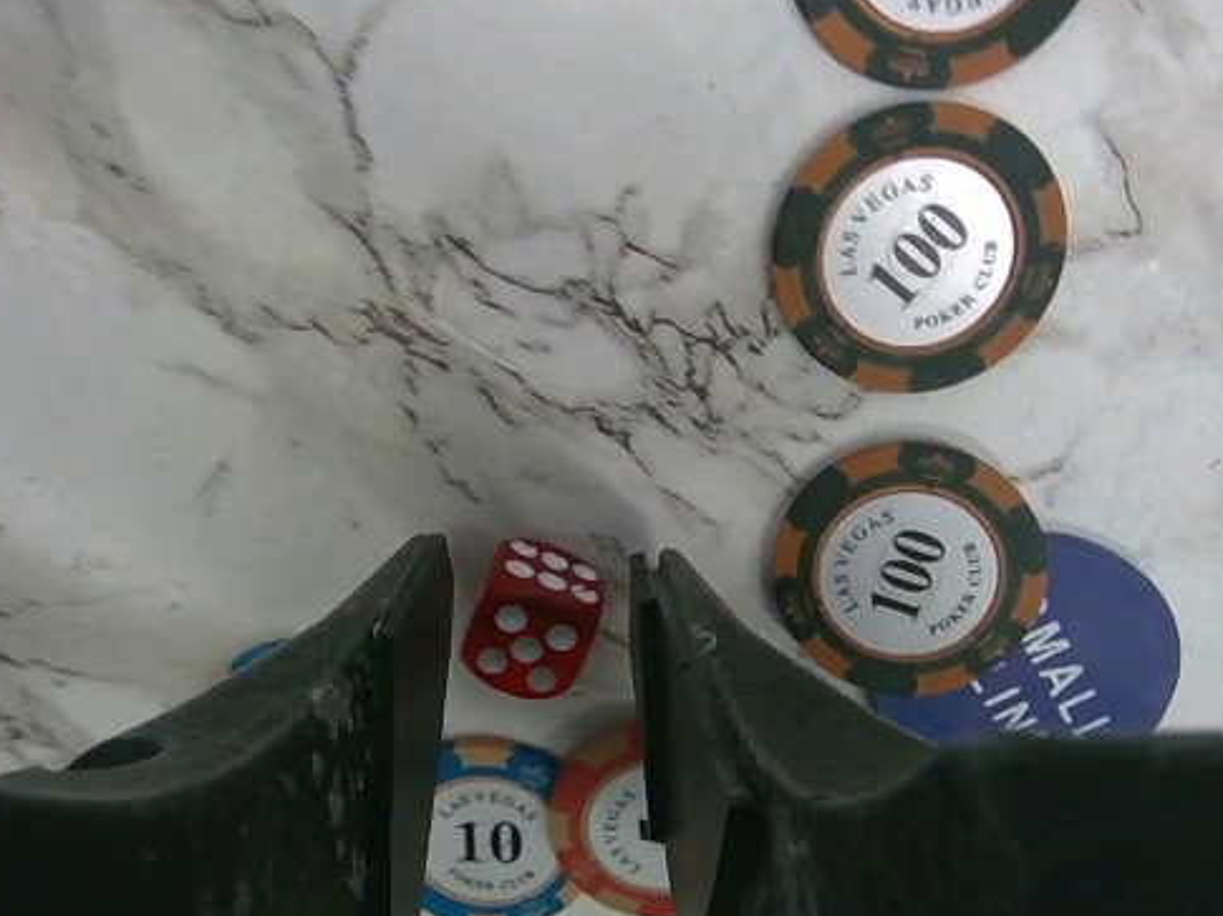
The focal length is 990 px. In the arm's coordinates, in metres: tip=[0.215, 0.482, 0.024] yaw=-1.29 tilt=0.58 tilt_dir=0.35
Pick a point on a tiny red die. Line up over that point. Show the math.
Tiny red die: pixel (533, 619)
Spot straight below the gripper: (544, 573)
Offset right in the picture ≈ -0.001 m
Offset up in the picture ≈ -0.006 m
Picture right, in the arm's axes = (cos(yaw), sin(yaw)) = (cos(-1.29), sin(-1.29)) = (0.277, -0.961)
Picture up, in the arm's axes = (-sin(yaw), cos(yaw)) = (0.961, 0.277)
Move = offset right * picture right + offset up * picture up = -0.001 * (0.277, -0.961) + (-0.006) * (0.961, 0.277) = (-0.006, -0.001) m
Target = tip + move = (0.215, 0.482) + (-0.006, -0.001) = (0.209, 0.481) m
Distance to move = sqrt((-0.006)^2 + (-0.001)^2) = 0.006 m
Lined up already (within 0.02 m)? 0.006 < 0.02, so yes
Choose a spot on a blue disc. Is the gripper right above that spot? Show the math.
Blue disc: pixel (1080, 652)
Spot straight below the gripper: (544, 573)
Offset right in the picture ≈ 0.085 m
Offset up in the picture ≈ -0.016 m
Picture right, in the arm's axes = (cos(yaw), sin(yaw)) = (cos(-1.29), sin(-1.29)) = (0.277, -0.961)
Picture up, in the arm's axes = (-sin(yaw), cos(yaw)) = (0.961, 0.277)
Move = offset right * picture right + offset up * picture up = 0.085 * (0.277, -0.961) + (-0.016) * (0.961, 0.277) = (0.008, -0.086) m
Target = tip + move = (0.215, 0.482) + (0.008, -0.086) = (0.223, 0.396) m
Distance to move = sqrt(0.008^2 + (-0.086)^2) = 0.086 m
Lined up (within 0.02 m)? 0.086 >= 0.02, so no
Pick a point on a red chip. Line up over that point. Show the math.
Red chip: pixel (616, 816)
Spot straight below the gripper: (544, 573)
Offset right in the picture ≈ 0.010 m
Offset up in the picture ≈ -0.047 m
Picture right, in the arm's axes = (cos(yaw), sin(yaw)) = (cos(-1.29), sin(-1.29)) = (0.277, -0.961)
Picture up, in the arm's axes = (-sin(yaw), cos(yaw)) = (0.961, 0.277)
Move = offset right * picture right + offset up * picture up = 0.010 * (0.277, -0.961) + (-0.047) * (0.961, 0.277) = (-0.042, -0.023) m
Target = tip + move = (0.215, 0.482) + (-0.042, -0.023) = (0.173, 0.459) m
Distance to move = sqrt((-0.042)^2 + (-0.023)^2) = 0.048 m
Lined up already (within 0.02 m)? 0.048 >= 0.02, so no
